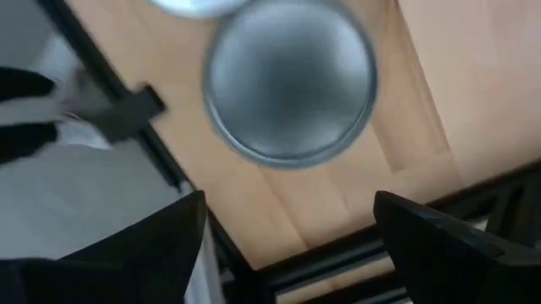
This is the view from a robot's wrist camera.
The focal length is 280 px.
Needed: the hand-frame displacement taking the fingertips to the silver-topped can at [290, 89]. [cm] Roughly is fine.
To land the fingertips on the silver-topped can at [290, 89], translate the gripper 0 cm to the left, 4 cm up and 1 cm forward.
